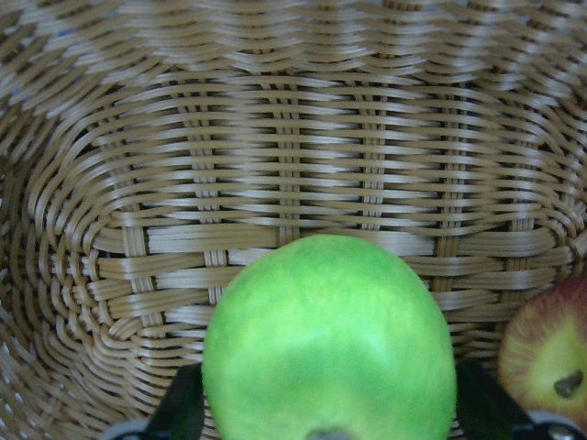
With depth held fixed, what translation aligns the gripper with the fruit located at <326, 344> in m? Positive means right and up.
[0.00, 0.03]

